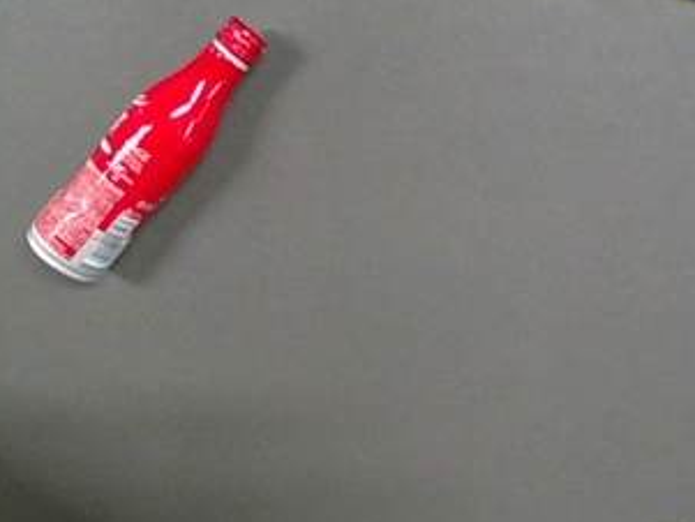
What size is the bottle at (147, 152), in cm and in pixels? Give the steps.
Real size ≈ 18.7 cm
Endpoints: (51, 267), (250, 30)
Apparent size = √((250 - 51)² + (267 - 30)²) = 309 px
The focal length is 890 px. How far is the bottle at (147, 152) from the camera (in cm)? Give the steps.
Distance = focal length · real size / apparent size = 890 · 18.7 / 309 = 53.9 cm
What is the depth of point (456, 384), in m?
0.593
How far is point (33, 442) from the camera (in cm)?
59.6
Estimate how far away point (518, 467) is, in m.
0.600
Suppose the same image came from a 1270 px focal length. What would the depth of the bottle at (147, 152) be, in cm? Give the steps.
Distance = focal length · real size / apparent size = 1270 · 18.7 / 309 = 76.9 cm
